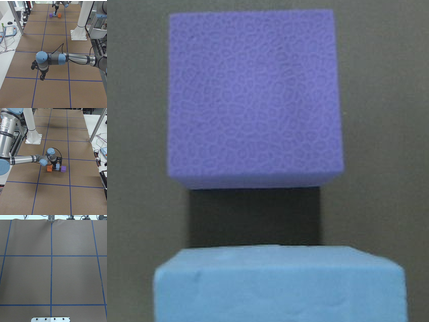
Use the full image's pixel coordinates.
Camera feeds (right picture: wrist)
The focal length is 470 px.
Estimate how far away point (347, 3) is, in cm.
23.7
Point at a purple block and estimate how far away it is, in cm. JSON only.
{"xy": [253, 97], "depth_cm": 16.6}
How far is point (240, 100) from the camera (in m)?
0.17
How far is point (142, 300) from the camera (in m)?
0.21
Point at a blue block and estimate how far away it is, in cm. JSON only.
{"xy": [280, 311], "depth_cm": 10.8}
